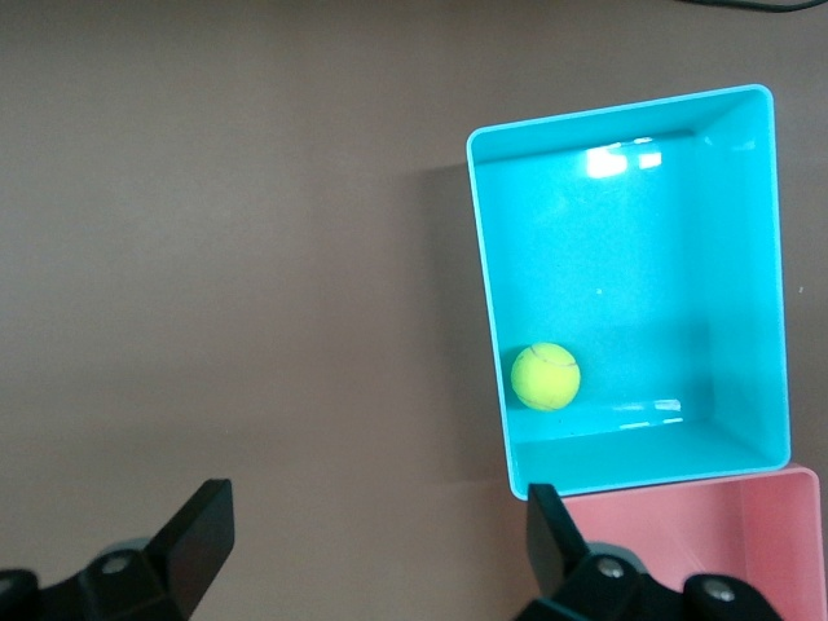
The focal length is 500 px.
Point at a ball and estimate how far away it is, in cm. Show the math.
Position in the image: (544, 375)
Edge pixels: (510, 377), (580, 377)
Size in the image = 580 - 510 = 70 px
Physical size: about 6.4 cm
Distance from the camera = focal length * physical size / size in the image = 500 * 6.4 / 70 = 45.7 cm
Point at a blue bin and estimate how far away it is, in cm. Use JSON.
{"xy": [621, 115], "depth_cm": 40.2}
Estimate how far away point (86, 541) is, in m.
0.564
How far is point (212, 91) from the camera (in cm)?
49.2
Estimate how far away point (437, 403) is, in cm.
52.8
